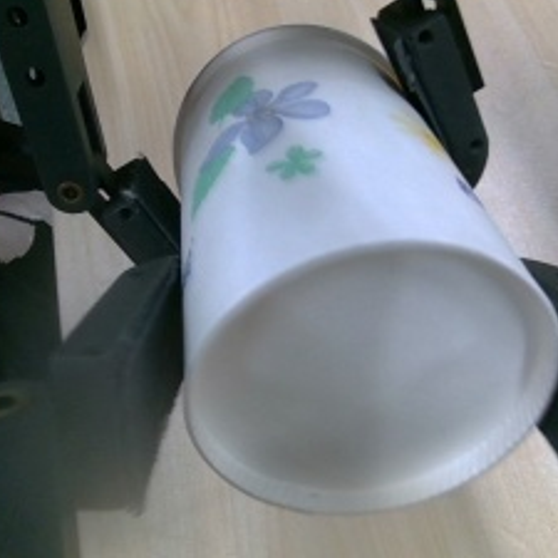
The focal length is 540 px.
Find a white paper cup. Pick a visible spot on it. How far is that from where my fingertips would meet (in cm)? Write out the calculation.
Where the fingertips would meet: pixel (336, 291), depth ≈ 11.2 cm
White paper cup: pixel (373, 331), depth ≈ 6.2 cm
Ahead = object depth - fingertip depth = 6.2 - 11.2 = -5.0 cm
Right of the fingertips ≈ 0.0 cm
Down from the fingertips ≈ 0.2 cm
Straight-line distance = √(ahead² + right² + down²) = √((-5.0)² + 0.0² + 0.2²) = 5.0 cm
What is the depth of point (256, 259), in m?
0.061
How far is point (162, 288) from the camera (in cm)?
7.5
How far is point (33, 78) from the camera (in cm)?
9.4
